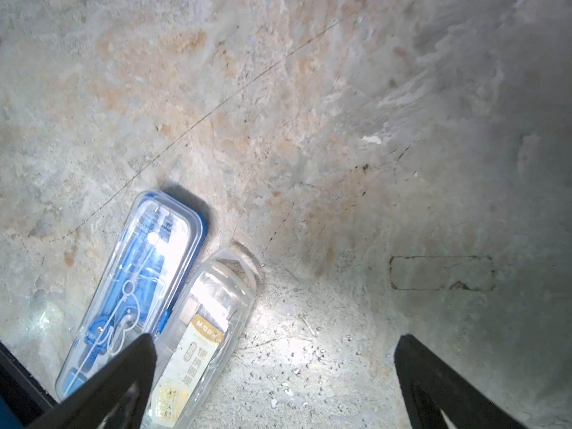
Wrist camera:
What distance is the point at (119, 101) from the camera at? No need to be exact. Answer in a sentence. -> The point at (119, 101) sits about 175 mm away.
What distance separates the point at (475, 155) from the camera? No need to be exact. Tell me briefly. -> Approximately 147 mm.
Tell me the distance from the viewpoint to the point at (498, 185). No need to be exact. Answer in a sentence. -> It's roughly 146 mm from the lens.
